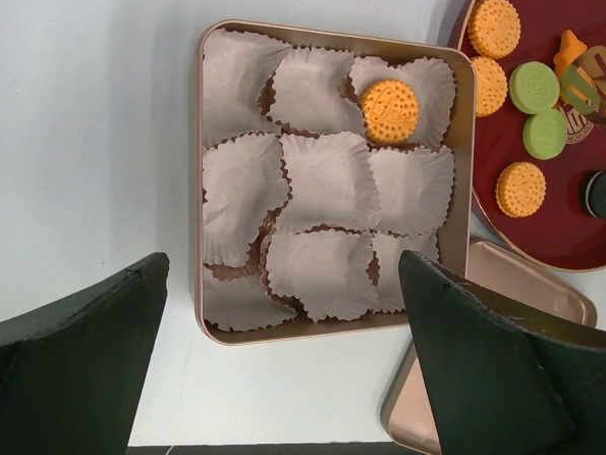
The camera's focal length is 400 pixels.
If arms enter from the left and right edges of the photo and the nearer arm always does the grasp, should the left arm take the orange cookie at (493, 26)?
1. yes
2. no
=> 2
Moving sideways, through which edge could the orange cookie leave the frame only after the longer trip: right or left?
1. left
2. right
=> 1
